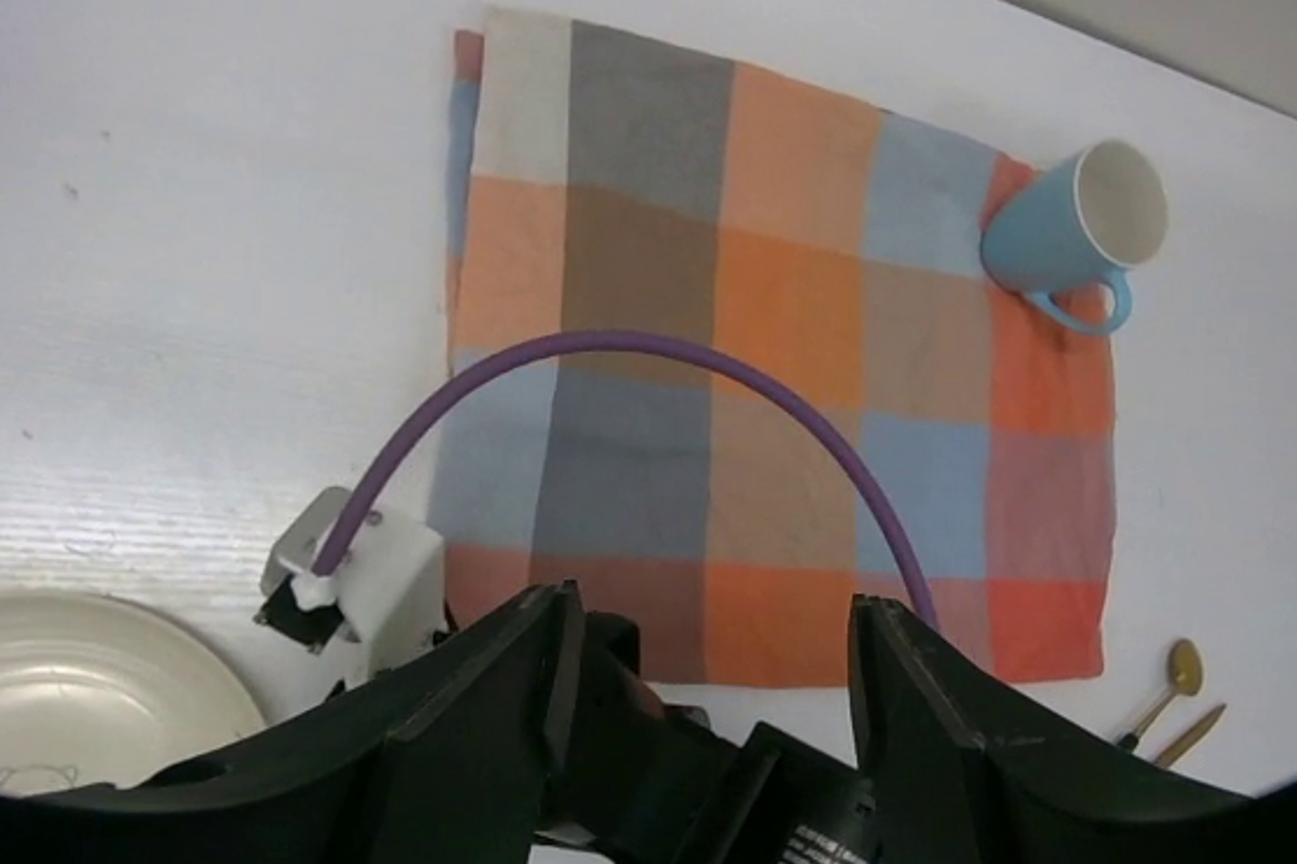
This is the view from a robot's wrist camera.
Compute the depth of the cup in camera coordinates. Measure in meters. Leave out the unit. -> 0.604
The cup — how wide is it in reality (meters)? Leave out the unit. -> 0.088
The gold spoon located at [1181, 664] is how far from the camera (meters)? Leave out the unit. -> 0.695
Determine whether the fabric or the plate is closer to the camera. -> plate
